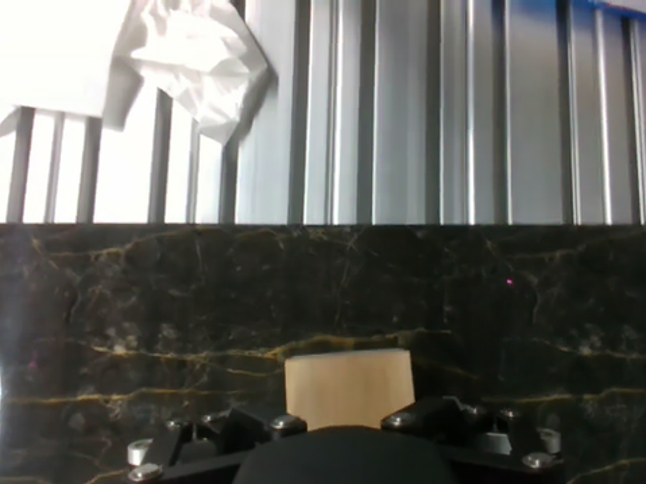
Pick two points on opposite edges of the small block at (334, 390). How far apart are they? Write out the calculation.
True size ≈ 5.9 cm
Opposite edges: (286, 394), (413, 386)
Size in pixels = √((413 − 286)² + (394 − 386)²) = 127 px
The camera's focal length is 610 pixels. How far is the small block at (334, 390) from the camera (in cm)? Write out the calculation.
Distance = focal length × true size / size in pixels = 610 × 5.9 / 127 = 28.3 cm
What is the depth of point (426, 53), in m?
0.373
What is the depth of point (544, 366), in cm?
34.2
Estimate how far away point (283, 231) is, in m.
0.352
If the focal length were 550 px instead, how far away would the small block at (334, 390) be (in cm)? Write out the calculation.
Distance = focal length × true size / size in pixels = 550 × 5.9 / 127 = 25.6 cm
